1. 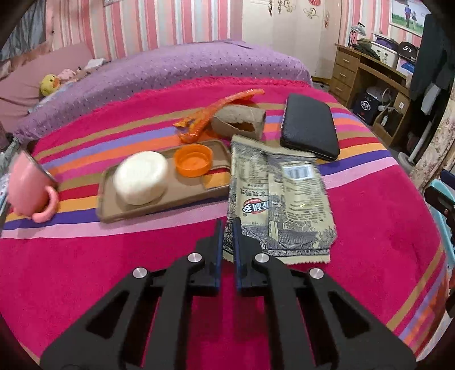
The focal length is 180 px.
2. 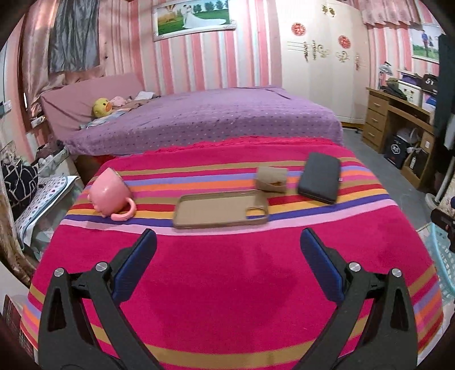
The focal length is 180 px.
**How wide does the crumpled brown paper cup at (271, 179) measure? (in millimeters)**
53 mm or so.

